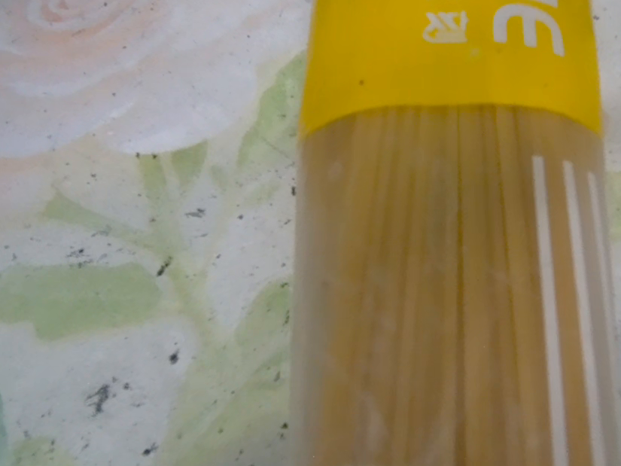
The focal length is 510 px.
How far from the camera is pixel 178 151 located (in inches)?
6.28

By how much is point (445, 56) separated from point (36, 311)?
11.6cm

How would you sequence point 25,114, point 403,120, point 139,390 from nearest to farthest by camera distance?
point 403,120
point 139,390
point 25,114

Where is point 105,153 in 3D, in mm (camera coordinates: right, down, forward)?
(-54, -21, 166)

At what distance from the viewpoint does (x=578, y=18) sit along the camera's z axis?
0.110 m

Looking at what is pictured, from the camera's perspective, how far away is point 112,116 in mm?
171

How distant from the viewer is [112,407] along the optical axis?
0.433ft

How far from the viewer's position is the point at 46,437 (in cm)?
13.4

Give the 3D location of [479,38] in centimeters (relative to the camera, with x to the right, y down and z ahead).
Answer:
(3.6, -3.9, 10.3)

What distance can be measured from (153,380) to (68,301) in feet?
0.104

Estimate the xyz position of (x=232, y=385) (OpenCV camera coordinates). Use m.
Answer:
(-0.016, 0.033, 0.126)

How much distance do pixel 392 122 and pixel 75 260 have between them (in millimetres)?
95

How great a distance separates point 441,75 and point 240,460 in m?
0.088

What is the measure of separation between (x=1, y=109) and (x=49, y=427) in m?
0.095

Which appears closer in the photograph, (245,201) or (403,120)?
(403,120)

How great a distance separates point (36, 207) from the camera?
0.536 feet

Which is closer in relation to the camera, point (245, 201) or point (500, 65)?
point (500, 65)

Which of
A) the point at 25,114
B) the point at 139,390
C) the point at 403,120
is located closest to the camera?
the point at 403,120

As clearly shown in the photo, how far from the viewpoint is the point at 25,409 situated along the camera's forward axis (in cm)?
13.8

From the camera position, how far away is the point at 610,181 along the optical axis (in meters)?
0.119

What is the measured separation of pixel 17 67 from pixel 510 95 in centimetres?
15.9

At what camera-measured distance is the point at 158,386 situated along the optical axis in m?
0.131
